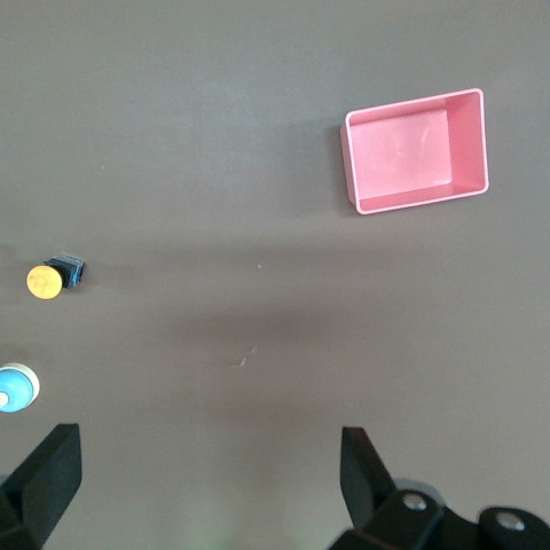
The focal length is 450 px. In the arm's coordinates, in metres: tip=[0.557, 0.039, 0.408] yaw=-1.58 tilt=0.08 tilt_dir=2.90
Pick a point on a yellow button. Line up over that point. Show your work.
Yellow button: at (45, 282)
Where the gripper would land: (239, 260)
Gap right in the picture ≈ -0.217 m
Gap up in the picture ≈ -0.010 m
Picture right, in the arm's axes = (cos(yaw), sin(yaw)) = (cos(-1.58), sin(-1.58)) = (-0.009, -1.000)
Picture up, in the arm's axes = (-sin(yaw), cos(yaw)) = (1.000, -0.009)
Move = gap right * picture right + gap up * picture up = -0.217 * (-0.009, -1.000) + (-0.010) * (1.000, -0.009) = (-0.008, 0.217) m
Target = tip + move = (0.557, 0.039) + (-0.008, 0.217) = (0.549, 0.256) m
Length of the move = sqrt((-0.008)^2 + 0.217^2) = 0.217 m
Already lined up (within 0.02 m)? 0.217 >= 0.02, so no
